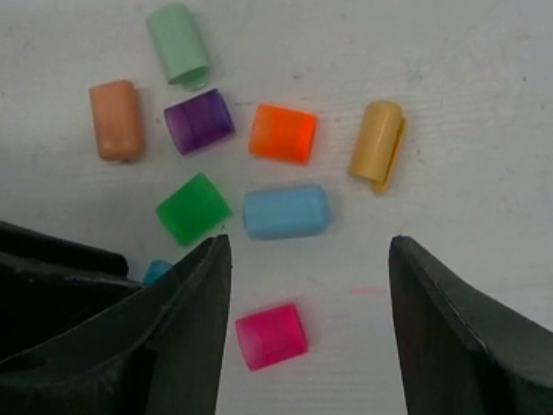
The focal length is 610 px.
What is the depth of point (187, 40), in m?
0.32
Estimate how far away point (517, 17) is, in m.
0.31
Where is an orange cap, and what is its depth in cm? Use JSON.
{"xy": [282, 133], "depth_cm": 30.9}
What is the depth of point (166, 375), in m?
0.08
